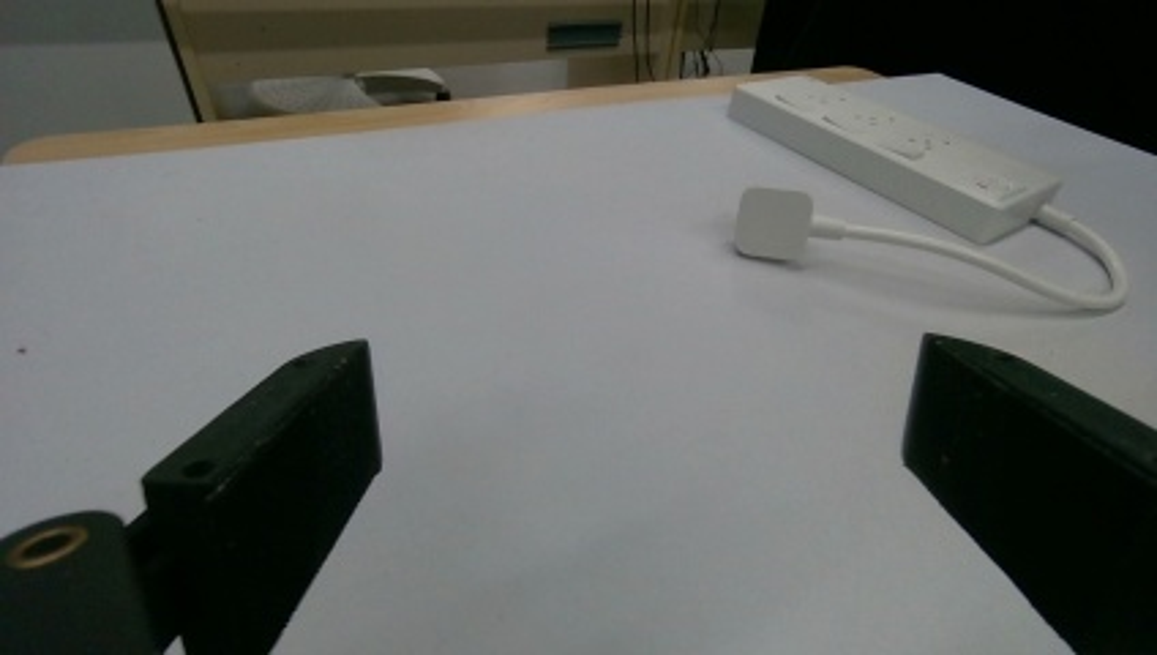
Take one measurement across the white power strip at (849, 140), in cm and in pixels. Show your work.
Real size ≈ 21.7 cm
Endpoints: (734, 93), (1032, 215)
Size in the image = √((1032 − 734)² + (215 − 93)²) = 322 px
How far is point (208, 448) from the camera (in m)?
0.065
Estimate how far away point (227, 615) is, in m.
0.062
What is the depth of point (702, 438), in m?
0.218
